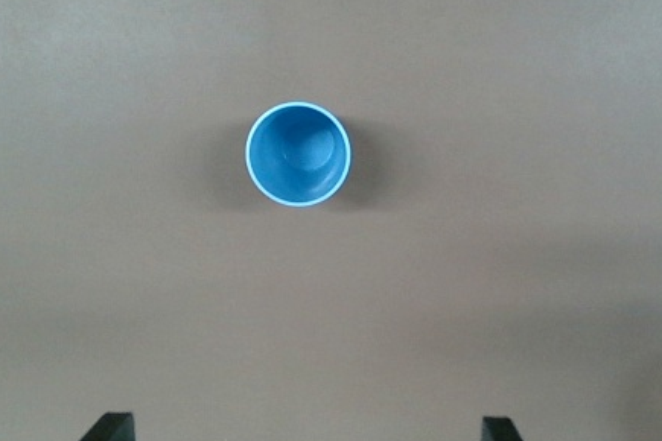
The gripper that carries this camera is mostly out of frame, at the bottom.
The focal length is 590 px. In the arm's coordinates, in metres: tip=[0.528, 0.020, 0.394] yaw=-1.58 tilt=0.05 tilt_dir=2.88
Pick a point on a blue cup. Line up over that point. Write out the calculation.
Blue cup: pixel (299, 149)
Going straight down, the gripper lands at: (341, 211)
Gap right in the picture ≈ -0.039 m
Gap up in the picture ≈ 0.059 m
Picture right, in the arm's axes = (cos(yaw), sin(yaw)) = (cos(-1.58), sin(-1.58)) = (-0.009, -1.000)
Picture up, in the arm's axes = (-sin(yaw), cos(yaw)) = (1.000, -0.009)
Move = gap right × picture right + gap up × picture up = -0.039 × (-0.009, -1.000) + 0.059 × (1.000, -0.009) = (0.059, 0.038) m
Target = tip + move = (0.528, 0.020) + (0.059, 0.038) = (0.587, 0.058) m
Distance to move = √(0.059² + 0.038²) = 0.070 m
Lined up before moving (within 0.02 m)? 0.070 ≥ 0.02, so no
